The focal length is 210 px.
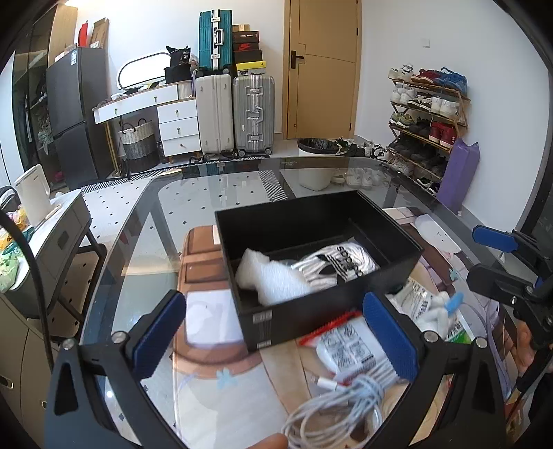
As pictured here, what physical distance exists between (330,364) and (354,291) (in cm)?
6.2

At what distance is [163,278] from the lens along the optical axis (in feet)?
0.753

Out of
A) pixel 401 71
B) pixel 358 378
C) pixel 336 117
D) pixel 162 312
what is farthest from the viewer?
pixel 336 117

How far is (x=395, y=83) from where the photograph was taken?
4.182ft

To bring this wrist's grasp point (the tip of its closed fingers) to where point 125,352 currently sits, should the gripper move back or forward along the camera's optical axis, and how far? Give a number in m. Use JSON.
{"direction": "back", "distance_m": 0.078}

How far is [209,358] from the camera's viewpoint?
0.157 m

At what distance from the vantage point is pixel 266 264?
19.1 cm

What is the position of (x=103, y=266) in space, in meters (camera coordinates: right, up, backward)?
(-0.254, -0.054, -0.234)

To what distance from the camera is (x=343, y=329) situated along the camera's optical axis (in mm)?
160

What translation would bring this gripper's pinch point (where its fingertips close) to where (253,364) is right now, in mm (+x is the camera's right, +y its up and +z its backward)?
(-19, -82, -25)

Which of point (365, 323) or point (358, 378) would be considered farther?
point (365, 323)

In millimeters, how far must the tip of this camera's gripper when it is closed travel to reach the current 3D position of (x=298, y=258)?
123

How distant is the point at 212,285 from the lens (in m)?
0.223

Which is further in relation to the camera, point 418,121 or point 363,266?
point 418,121

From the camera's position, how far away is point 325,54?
5.582ft

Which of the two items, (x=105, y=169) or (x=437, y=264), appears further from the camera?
(x=105, y=169)

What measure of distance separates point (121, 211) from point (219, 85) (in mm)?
1216

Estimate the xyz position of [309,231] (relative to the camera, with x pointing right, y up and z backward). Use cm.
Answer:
(4.1, -0.3, -25.9)

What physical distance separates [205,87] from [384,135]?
1.823 meters

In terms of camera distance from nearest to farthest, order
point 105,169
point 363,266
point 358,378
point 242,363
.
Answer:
1. point 358,378
2. point 242,363
3. point 363,266
4. point 105,169

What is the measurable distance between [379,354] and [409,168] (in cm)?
190.6

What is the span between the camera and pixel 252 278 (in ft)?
0.641

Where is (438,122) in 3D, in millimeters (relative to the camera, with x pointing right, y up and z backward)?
(1141, 751, -1017)

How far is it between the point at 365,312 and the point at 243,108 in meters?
1.819

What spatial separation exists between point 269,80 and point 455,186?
1598 mm

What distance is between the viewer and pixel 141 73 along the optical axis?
1.331m

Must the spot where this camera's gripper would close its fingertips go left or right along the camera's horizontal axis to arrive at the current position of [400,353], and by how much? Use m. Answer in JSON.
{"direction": "right", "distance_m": 0.050}
